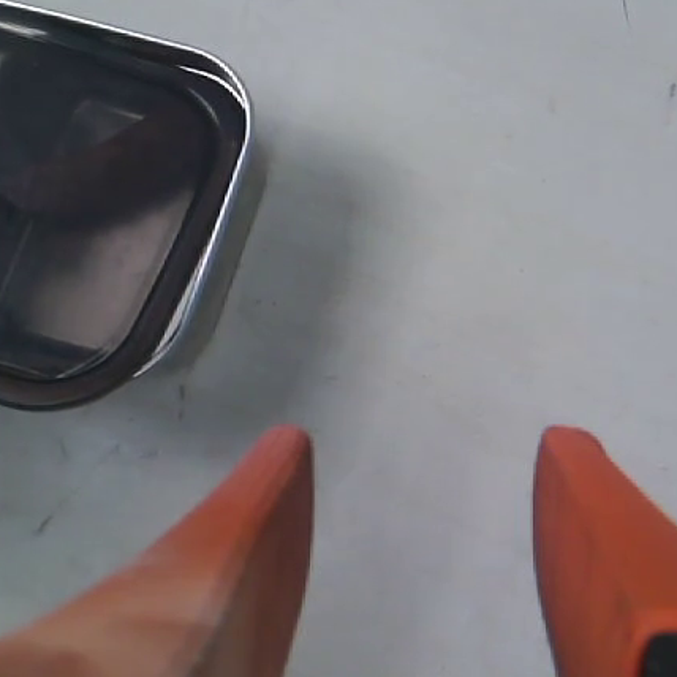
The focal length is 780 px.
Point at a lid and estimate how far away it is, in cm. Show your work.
Pixel: (24, 374)
Edges: (96, 24), (96, 399)
Span in pixels = 399 - 24 = 375 px
True span ≈ 15.4 cm
Depth = focal length × true span / span in pixels = 780 × 15.4 / 375 = 32.0 cm
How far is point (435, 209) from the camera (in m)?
0.36
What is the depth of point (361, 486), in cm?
33.6
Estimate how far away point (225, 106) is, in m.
0.33
